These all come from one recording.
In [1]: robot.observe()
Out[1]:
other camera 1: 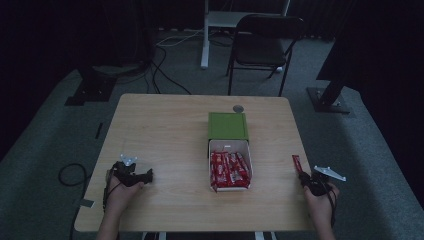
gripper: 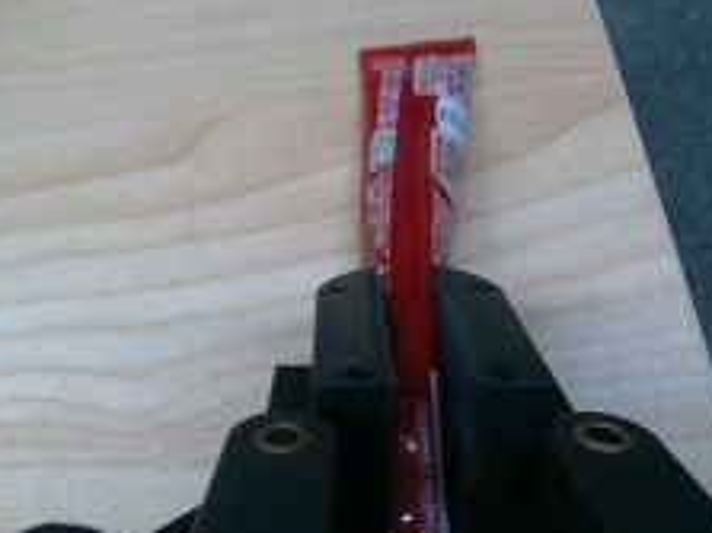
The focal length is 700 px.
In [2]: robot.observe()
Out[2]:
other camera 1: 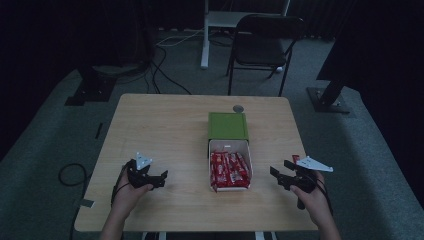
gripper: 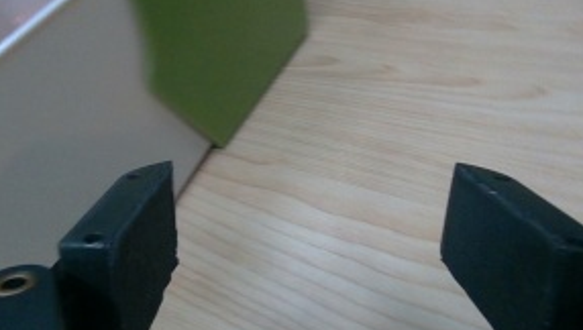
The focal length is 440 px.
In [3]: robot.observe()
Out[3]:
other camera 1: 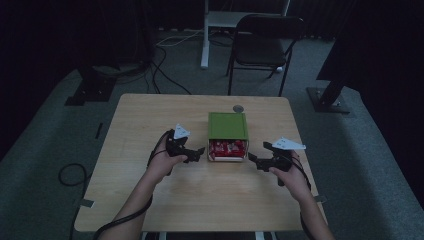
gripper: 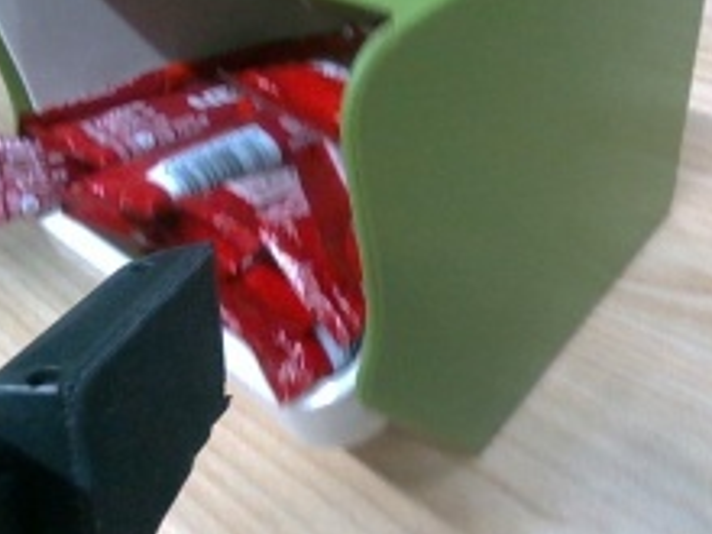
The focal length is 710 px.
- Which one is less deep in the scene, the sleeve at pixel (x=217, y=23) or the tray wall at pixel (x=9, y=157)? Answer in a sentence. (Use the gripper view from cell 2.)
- Between the sleeve at pixel (x=217, y=23) and the tray wall at pixel (x=9, y=157), the one closer to the camera is the tray wall.
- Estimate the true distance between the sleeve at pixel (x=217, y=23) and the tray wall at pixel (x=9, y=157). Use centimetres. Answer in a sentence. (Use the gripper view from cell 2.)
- The tray wall at pixel (x=9, y=157) lies at a distance from the sleeve at pixel (x=217, y=23) of about 11.6 cm.
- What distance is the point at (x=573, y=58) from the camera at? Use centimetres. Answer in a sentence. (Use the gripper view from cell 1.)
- The point at (x=573, y=58) sits 16.3 cm from the camera.
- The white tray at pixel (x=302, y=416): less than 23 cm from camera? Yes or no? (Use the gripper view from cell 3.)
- Yes.
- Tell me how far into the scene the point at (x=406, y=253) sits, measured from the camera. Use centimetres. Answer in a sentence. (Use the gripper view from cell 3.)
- Measured from the camera, the point at (x=406, y=253) is 12.4 cm away.
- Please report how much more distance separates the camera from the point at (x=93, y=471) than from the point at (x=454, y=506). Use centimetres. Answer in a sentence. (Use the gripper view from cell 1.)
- Relative to the camera, the point at (x=93, y=471) is deeper than the point at (x=454, y=506) by 4.1 cm.
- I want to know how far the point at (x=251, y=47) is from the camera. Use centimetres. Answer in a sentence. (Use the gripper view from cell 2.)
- The distance between the camera and the point at (x=251, y=47) comes out to 24.7 cm.
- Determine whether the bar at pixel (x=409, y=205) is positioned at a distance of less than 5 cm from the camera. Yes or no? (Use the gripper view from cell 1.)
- No.
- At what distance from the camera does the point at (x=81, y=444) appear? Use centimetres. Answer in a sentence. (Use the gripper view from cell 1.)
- Along the camera's viewing axis, the point at (x=81, y=444) is 12.3 cm out.
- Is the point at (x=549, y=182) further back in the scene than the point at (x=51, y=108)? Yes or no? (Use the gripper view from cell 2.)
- Yes.
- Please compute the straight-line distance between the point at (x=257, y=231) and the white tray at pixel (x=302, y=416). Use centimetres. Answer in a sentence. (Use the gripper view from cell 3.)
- In the real scene, the point at (x=257, y=231) and the white tray at pixel (x=302, y=416) are separated by 4.4 cm, point to point.
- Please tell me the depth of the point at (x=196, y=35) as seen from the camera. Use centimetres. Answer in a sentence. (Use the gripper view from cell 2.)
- The distance between the camera and the point at (x=196, y=35) comes out to 20.1 cm.
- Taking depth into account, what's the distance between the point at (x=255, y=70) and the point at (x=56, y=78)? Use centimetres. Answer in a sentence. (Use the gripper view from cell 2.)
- The distance from the point at (x=255, y=70) to the point at (x=56, y=78) is 13.2 cm.
